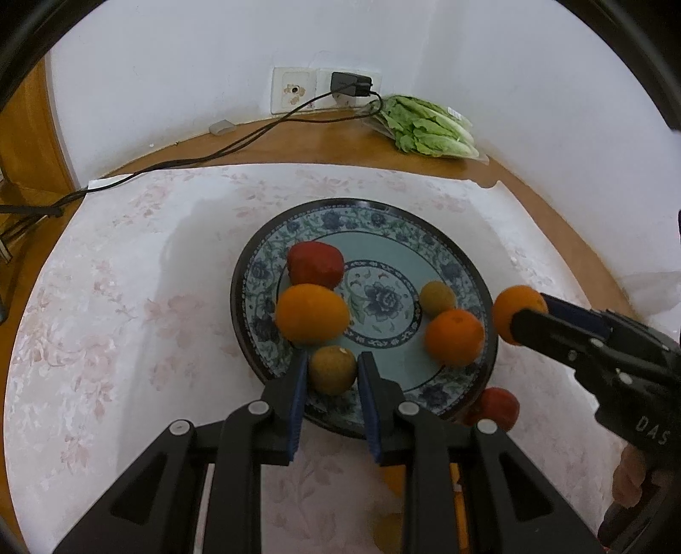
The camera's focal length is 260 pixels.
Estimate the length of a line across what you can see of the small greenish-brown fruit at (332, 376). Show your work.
Actual span ≈ 2.4 cm
Opposite edges: (332, 345), (332, 396)
Apparent span = 396 − 345 = 51 px
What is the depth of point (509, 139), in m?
0.41
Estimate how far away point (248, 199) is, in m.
0.22
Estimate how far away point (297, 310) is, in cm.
12.4
